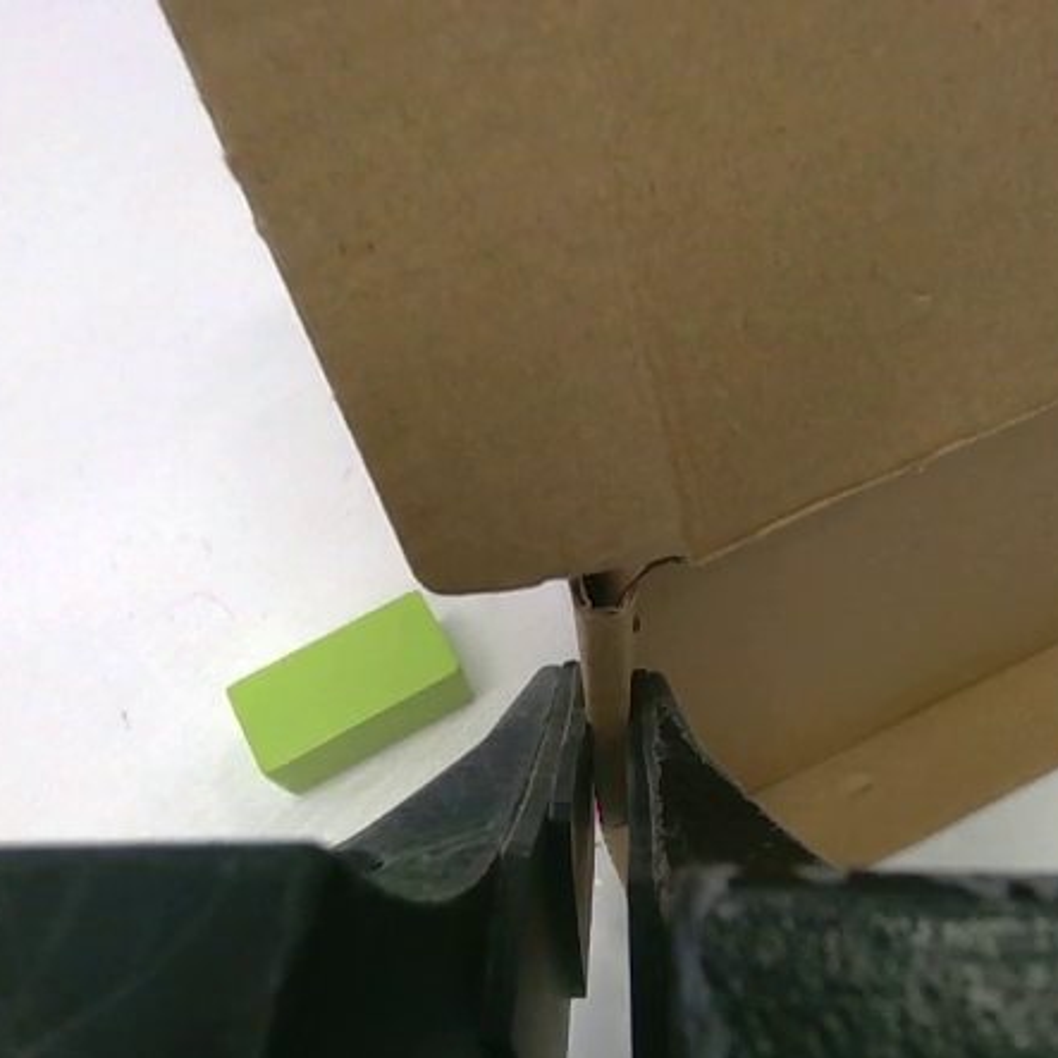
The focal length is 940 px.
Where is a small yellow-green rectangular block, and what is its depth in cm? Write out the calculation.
Location: (376, 679)
Endpoints: (251, 745), (447, 645)
Size in pixels = sqrt((447 - 251)**2 + (745 - 645)**2) = 220 px
Real size ~ 4.9 cm
Depth = focal length * real size / size in pixels = 940 * 4.9 / 220 = 20.9 cm
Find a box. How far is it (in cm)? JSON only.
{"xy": [949, 323], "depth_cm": 9.9}
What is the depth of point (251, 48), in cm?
6.5
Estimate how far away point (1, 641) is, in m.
0.244
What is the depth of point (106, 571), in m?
0.253
